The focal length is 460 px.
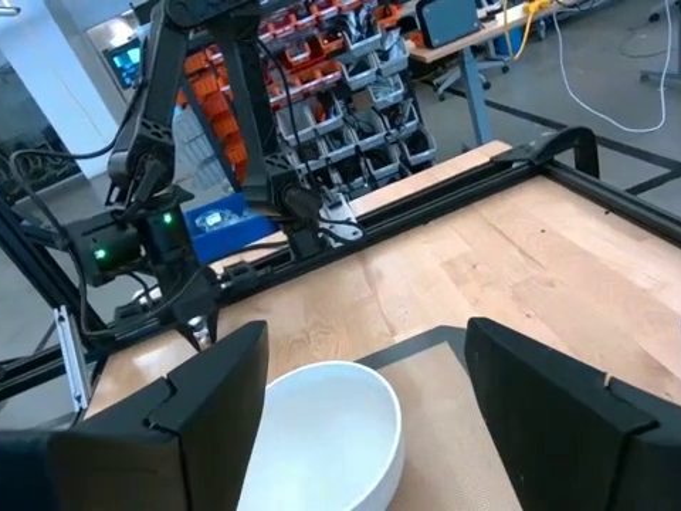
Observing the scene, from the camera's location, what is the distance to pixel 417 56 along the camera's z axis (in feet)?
7.069

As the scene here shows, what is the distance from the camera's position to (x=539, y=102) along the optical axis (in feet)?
10.557

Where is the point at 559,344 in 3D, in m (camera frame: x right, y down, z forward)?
(0.202, 0.082, 0.431)

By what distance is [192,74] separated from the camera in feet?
7.803

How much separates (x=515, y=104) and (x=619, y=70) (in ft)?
2.218

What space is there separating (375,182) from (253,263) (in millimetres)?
1692

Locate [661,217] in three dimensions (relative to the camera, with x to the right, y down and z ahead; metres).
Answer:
(0.339, -0.040, 0.498)

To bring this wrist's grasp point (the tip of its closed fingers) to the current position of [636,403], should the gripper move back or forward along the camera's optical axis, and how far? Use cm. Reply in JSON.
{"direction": "back", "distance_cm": 4.3}

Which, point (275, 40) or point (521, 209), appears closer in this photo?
point (521, 209)

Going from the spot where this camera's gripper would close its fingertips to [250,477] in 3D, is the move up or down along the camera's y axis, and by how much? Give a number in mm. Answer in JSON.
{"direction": "down", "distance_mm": 164}

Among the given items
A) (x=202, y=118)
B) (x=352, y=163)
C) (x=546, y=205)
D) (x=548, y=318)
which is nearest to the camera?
(x=548, y=318)

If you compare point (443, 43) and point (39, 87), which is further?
point (39, 87)

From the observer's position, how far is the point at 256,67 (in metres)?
0.586

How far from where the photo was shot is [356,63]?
83.76 inches

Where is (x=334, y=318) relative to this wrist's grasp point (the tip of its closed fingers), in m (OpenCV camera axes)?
(-0.015, 0.061, 0.476)

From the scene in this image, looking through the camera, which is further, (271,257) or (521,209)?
(271,257)

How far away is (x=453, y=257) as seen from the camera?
603 mm

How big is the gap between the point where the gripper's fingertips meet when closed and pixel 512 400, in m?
0.036

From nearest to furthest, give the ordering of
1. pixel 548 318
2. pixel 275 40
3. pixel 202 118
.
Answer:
pixel 548 318
pixel 275 40
pixel 202 118

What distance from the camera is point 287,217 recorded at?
66.7 centimetres

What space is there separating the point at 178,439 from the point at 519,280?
20.28 inches

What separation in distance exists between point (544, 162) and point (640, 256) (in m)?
0.242

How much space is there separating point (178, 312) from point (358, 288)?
9.16 inches

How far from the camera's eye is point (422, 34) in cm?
217.5

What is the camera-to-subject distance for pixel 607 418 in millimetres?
62

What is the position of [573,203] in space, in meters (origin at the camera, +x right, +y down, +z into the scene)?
(0.301, -0.067, 0.606)

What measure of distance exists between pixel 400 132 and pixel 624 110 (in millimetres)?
1411
